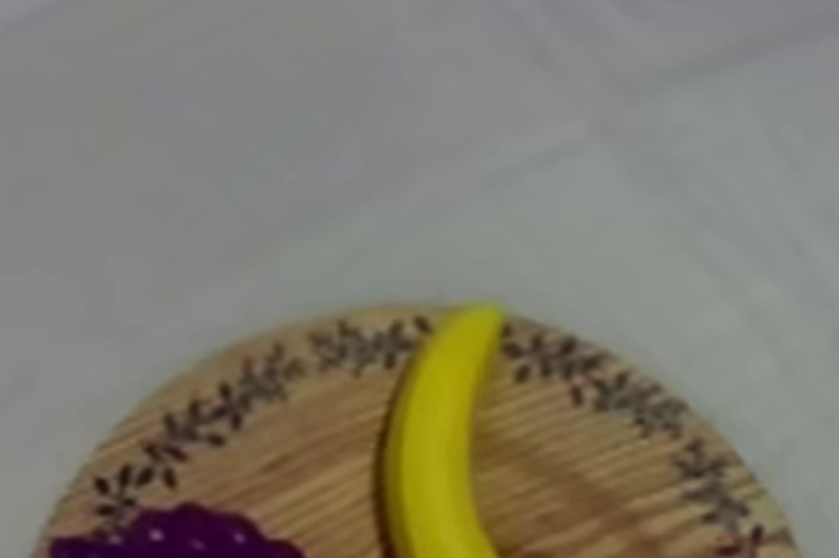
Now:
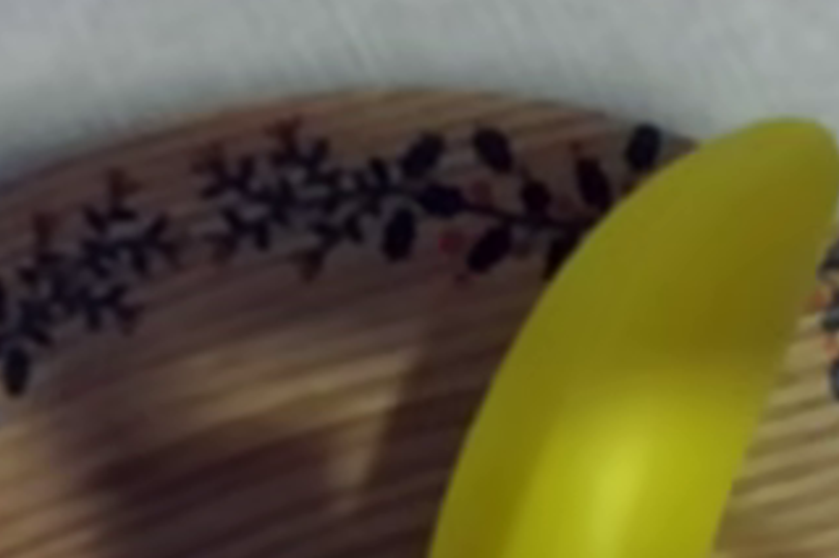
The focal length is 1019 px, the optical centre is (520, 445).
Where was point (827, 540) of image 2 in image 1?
[583, 466]
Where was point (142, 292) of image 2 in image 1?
[290, 387]
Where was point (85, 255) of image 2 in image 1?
[264, 373]
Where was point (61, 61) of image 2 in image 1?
[231, 312]
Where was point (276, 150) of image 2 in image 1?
[339, 330]
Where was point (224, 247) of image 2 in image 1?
[322, 368]
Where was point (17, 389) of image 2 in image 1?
[236, 428]
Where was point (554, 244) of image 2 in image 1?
hidden
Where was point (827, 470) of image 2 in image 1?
[577, 435]
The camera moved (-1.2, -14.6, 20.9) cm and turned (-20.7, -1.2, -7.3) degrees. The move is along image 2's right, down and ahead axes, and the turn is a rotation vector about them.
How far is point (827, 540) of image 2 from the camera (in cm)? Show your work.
Match in image 1: (583, 466)
Lens distortion: too large to triangulate
Depth ≈ 16.9 cm
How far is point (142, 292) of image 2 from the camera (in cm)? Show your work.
Match in image 1: (290, 387)
Lens distortion: too large to triangulate
Depth ≈ 14.8 cm
